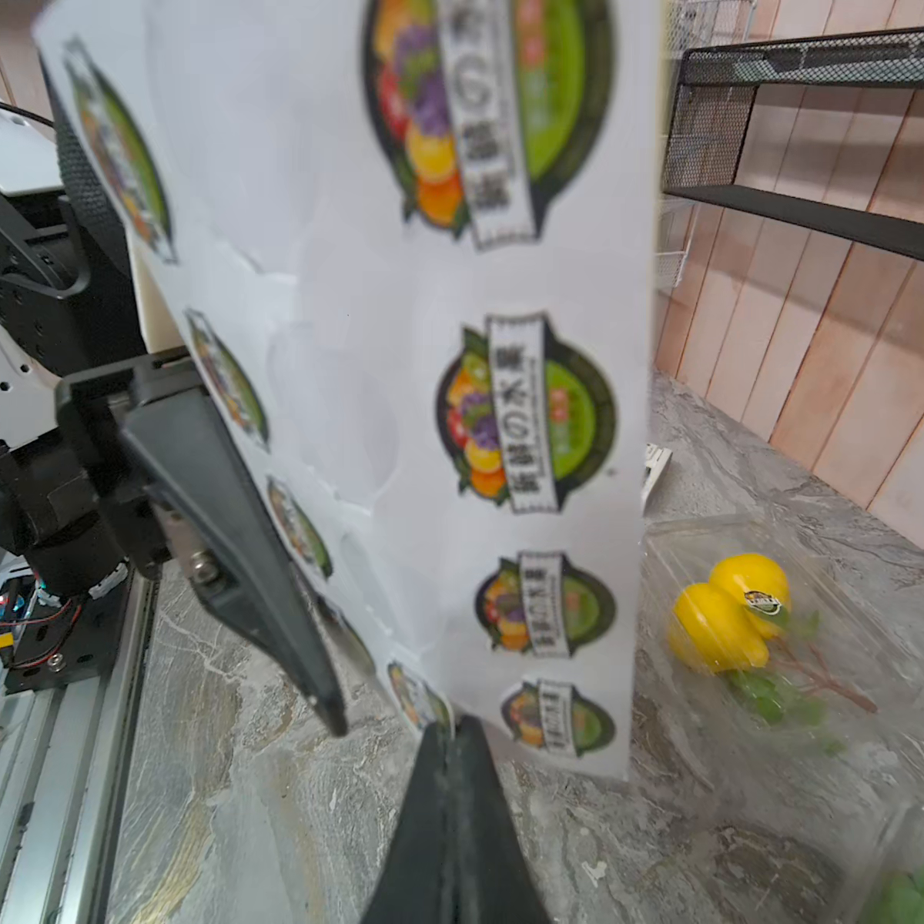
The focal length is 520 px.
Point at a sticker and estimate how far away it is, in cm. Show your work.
Location: (488, 78)
Edge pixels: (373, 124), (601, 124)
Size in the image = 601 - 373 = 228 px
True size: about 2.2 cm
Depth = focal length * true size / size in the image = 520 * 2.2 / 228 = 5.0 cm
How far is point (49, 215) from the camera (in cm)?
22.1
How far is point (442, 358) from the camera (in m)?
0.064
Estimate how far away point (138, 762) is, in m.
0.347
